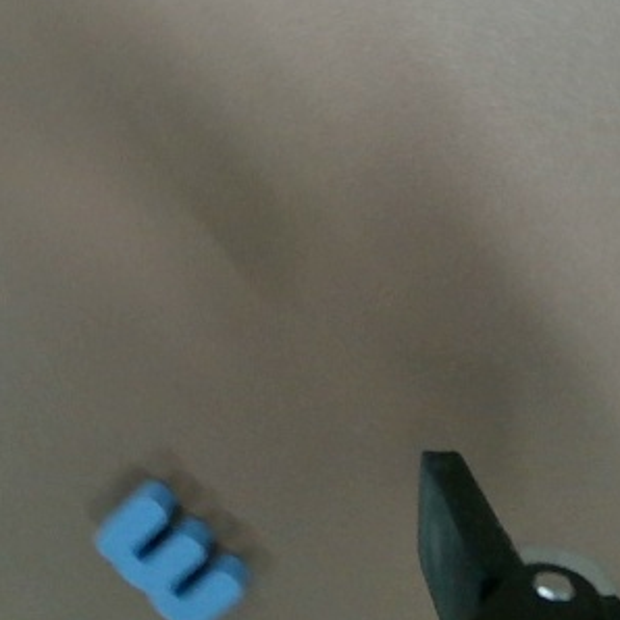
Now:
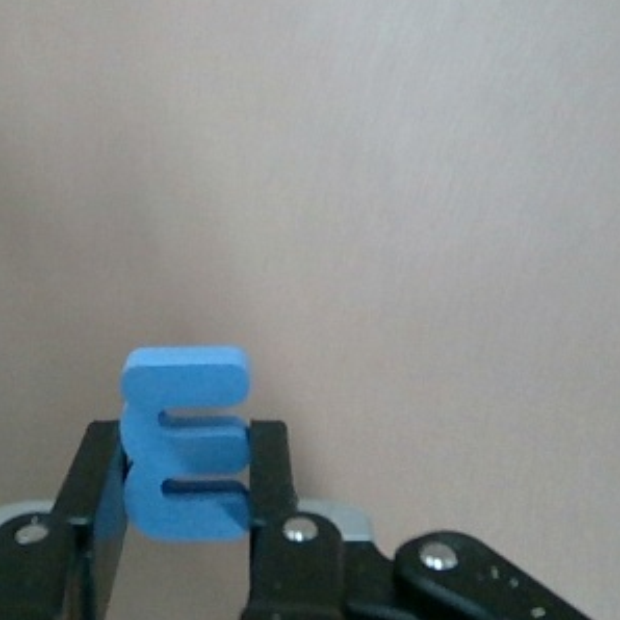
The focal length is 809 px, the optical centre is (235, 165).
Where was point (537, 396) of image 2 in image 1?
[606, 170]
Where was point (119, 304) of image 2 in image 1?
[119, 189]
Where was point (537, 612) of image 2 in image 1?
on the gripper
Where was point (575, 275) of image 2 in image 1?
[619, 16]
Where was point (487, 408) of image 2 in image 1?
[548, 199]
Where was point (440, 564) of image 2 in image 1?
on the gripper
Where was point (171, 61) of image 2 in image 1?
out of view
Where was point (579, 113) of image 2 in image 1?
out of view
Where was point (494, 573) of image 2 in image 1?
on the gripper
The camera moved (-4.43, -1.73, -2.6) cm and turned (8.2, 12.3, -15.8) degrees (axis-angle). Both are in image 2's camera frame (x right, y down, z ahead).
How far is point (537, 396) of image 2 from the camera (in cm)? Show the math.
Match in image 1: (606, 170)
Lens distortion: small
Without the rotation = (606, 170) rotated by (-8.2, -12.3, 15.8) degrees = (389, 355)
Shift in x = 389 - 537 = -148 px
Pixels from centre = 389 - 235 = 154 px
Depth = (focal length * move right - pixels from centre * move ahead) / shift = (809 * (-4.43) - 154 * (-2.6)) / (-148) = (-3583.87 - (-400.4)) / (-148) = -3183.47 / (-148) = 21.5 cm
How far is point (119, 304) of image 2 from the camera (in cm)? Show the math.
Match in image 1: (119, 189)
Lens distortion: small
Without the rotation = (119, 189) rotated by (-8.2, -12.3, 15.8) degrees = (-86, 250)
Shift in x = -86 - 119 = -205 px
Pixels from centre = -86 - 235 = -321 px
Depth = (focal length * move right - pixels from centre * move ahead) / shift = (809 * (-4.43) - (-321) * (-2.6)) / (-205) = (-3583.87 - 834.6) / (-205) = -4418.47 / (-205) = 21.6 cm
